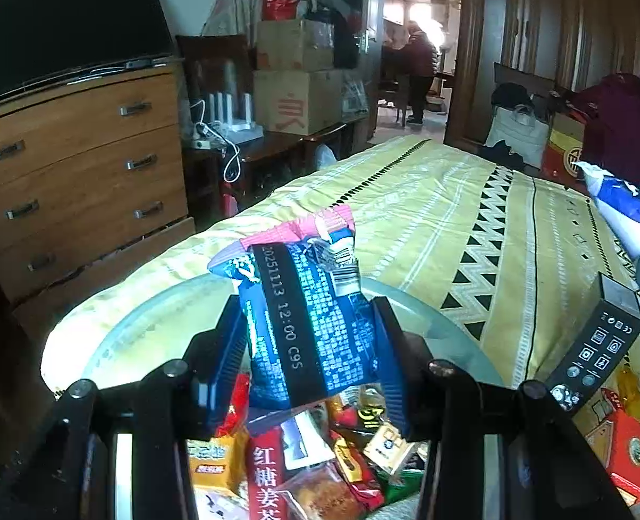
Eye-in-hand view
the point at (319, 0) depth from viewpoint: 146.5cm
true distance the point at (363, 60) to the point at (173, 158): 156.7cm
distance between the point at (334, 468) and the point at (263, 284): 22.7cm
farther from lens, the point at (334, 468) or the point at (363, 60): the point at (363, 60)
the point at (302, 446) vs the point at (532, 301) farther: the point at (532, 301)
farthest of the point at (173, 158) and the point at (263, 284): the point at (173, 158)
